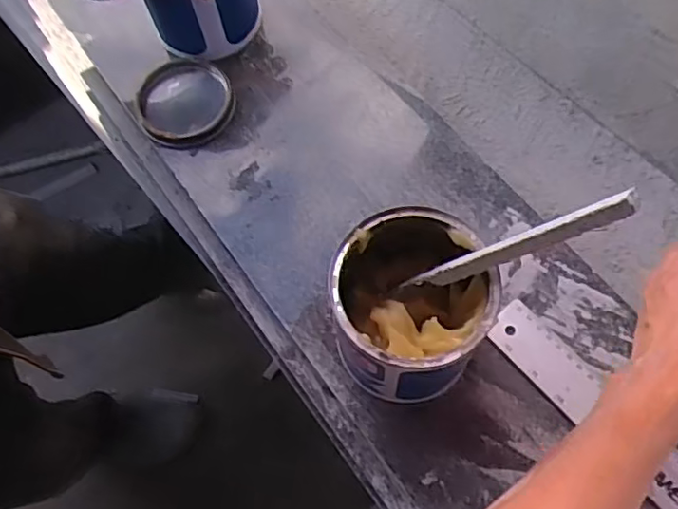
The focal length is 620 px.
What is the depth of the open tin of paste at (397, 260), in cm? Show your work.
Endpoints: (414, 206), (414, 403)
Real span ≈ 13.3 cm
Apparent span = 403 − 206 = 197 px
Depth = focal length × real span ÷ apparent span = 620 × 13.3 ÷ 197 = 41.9 cm
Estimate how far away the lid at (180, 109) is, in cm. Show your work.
Endpoints: (136, 103), (236, 103)
Real span ≈ 9.0 cm
Apparent span = 236 − 136 = 100 px
Depth = focal length × real span ÷ apparent span = 620 × 9.0 ÷ 100 = 55.8 cm
